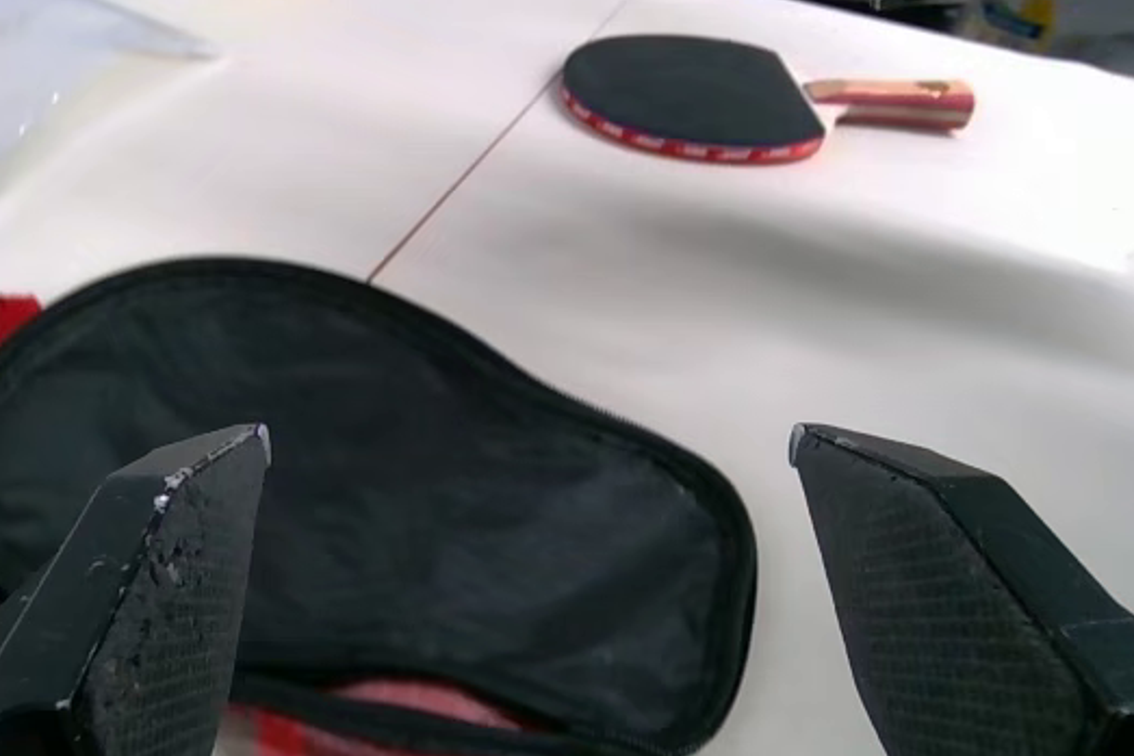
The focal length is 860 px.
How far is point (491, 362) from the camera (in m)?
0.329
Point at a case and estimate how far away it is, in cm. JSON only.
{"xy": [343, 490], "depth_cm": 28.6}
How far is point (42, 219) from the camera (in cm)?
38.9
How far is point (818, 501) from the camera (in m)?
0.099
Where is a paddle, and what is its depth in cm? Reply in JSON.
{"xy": [694, 94], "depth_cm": 52.0}
